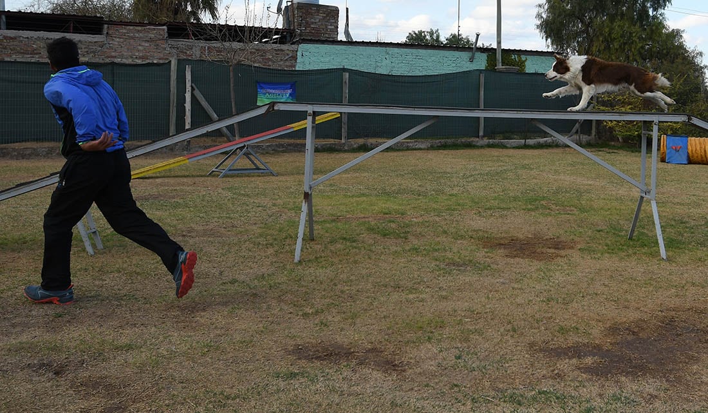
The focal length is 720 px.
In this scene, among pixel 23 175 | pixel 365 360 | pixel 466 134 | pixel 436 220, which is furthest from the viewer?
pixel 466 134

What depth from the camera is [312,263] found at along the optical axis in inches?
244

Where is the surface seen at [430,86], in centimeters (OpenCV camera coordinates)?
(216, -336, 2020)

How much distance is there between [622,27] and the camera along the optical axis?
32812mm

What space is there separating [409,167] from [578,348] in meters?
10.3

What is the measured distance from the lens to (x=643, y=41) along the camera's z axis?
107 feet

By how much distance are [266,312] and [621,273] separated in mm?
2995

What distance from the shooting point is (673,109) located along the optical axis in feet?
67.1

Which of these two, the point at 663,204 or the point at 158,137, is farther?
the point at 158,137

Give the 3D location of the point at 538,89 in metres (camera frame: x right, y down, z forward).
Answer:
(5.44, -3.45, 21.20)

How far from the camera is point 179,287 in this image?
4.89m

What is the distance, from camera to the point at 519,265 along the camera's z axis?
617 centimetres

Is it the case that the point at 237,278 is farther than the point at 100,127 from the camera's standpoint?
Yes

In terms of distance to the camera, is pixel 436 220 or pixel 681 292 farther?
pixel 436 220

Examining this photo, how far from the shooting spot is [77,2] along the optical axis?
3064 centimetres

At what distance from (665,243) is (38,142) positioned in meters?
13.8

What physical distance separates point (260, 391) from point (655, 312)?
2.82 metres

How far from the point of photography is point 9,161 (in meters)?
15.4

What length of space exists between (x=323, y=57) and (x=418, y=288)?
18587 millimetres

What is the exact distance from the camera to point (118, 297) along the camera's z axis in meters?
5.12

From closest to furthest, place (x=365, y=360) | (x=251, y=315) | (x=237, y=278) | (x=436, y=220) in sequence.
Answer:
1. (x=365, y=360)
2. (x=251, y=315)
3. (x=237, y=278)
4. (x=436, y=220)

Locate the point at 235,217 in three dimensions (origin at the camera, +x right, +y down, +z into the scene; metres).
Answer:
(-1.37, 0.13, 8.31)

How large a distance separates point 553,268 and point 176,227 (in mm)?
3969
